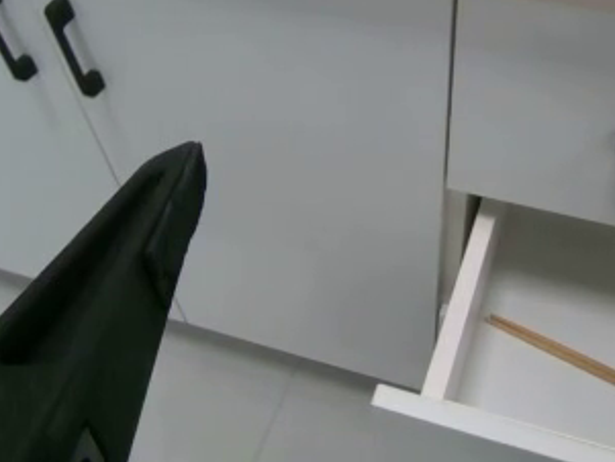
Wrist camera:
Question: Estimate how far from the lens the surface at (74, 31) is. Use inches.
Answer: 25.6

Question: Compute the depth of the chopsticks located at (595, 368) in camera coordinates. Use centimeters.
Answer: 65.7

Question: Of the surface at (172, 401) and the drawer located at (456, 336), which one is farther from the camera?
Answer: surface at (172, 401)

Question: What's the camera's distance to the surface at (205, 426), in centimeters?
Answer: 105.1

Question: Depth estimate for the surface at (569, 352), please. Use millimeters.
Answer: 672

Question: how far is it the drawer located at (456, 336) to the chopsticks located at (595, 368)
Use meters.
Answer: 0.204

